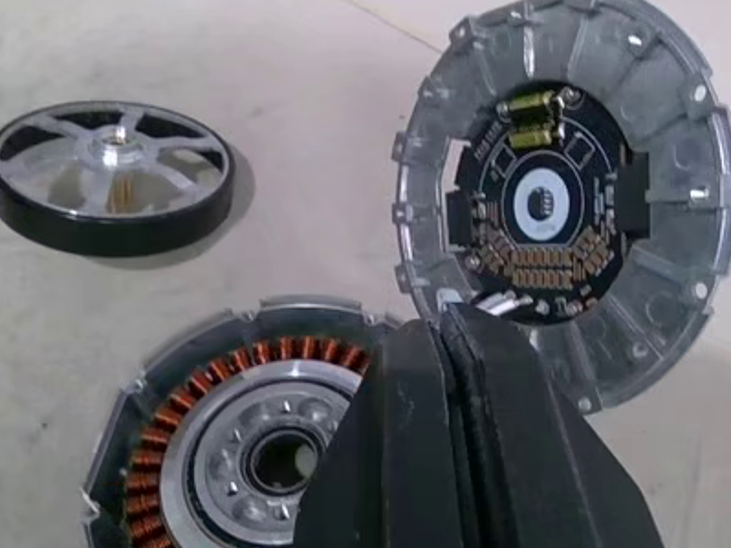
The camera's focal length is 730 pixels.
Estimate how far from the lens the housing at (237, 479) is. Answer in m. 0.165 m.
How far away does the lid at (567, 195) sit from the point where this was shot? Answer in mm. 151 mm.
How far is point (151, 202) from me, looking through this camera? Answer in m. 0.249 m.
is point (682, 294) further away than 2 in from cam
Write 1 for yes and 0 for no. 1
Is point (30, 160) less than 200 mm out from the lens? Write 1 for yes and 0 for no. 0
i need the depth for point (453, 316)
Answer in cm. 9.4 cm.
